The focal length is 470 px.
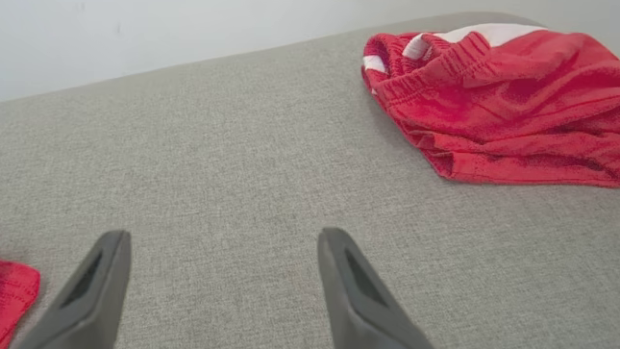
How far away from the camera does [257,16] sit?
58.3cm

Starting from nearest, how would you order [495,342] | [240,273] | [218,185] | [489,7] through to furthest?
[495,342]
[240,273]
[218,185]
[489,7]

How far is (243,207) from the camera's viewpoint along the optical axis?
259mm

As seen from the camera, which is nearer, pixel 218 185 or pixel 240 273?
pixel 240 273

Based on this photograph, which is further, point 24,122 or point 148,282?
point 24,122

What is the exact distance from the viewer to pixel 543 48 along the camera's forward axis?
28.1 cm

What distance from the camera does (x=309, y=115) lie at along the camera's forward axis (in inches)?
12.94

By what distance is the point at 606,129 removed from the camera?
0.269m

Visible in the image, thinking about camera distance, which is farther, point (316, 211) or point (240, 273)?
point (316, 211)

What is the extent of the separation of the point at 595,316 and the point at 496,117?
10.5 centimetres

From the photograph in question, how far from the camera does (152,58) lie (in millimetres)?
581

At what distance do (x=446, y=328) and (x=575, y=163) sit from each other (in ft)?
0.417

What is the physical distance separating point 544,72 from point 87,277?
24.3 centimetres

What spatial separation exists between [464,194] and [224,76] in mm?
228

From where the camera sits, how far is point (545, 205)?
0.844 feet

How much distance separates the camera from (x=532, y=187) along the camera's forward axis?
0.872ft

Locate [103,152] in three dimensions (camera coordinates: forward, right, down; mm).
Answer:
(308, -141, -15)

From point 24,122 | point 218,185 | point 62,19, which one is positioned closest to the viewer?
point 218,185

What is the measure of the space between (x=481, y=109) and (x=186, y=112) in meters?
0.199

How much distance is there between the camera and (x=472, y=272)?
226 mm

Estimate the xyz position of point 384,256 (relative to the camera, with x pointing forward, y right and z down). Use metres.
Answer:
(0.231, 0.035, 0.039)

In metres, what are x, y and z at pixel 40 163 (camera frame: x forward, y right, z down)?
(0.301, -0.183, -0.008)

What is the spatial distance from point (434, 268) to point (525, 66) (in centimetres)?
11.0
